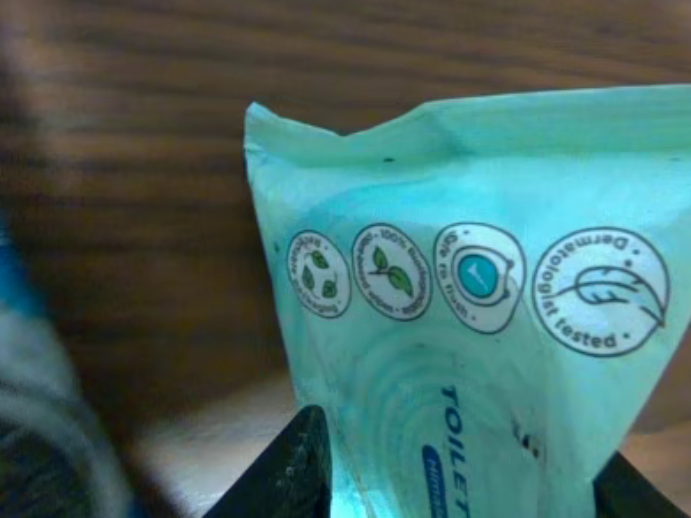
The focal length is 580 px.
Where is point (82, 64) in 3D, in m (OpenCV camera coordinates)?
(-0.044, -0.033, 0.102)

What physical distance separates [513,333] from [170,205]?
0.217 feet

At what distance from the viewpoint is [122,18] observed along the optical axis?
103mm

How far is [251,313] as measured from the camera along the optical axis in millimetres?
113

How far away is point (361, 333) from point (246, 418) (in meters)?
0.038

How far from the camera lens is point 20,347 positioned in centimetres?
8.1

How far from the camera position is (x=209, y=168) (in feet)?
0.357

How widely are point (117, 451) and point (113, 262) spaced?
0.111 ft

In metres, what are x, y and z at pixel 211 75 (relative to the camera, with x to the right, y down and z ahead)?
(-0.024, -0.034, 0.108)

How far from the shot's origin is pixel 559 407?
0.069m

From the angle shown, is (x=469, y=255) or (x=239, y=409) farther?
(x=239, y=409)

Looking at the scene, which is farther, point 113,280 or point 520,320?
point 113,280

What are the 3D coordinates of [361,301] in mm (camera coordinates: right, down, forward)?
(3, 6, 89)

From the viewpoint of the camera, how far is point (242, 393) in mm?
113

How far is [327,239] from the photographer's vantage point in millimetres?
93

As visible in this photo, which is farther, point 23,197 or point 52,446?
point 23,197

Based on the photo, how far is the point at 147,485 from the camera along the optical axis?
11.0 centimetres

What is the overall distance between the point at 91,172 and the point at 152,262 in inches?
0.73

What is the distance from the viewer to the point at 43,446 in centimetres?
8.0

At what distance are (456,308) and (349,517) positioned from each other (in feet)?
0.134

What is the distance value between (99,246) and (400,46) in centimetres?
6.8
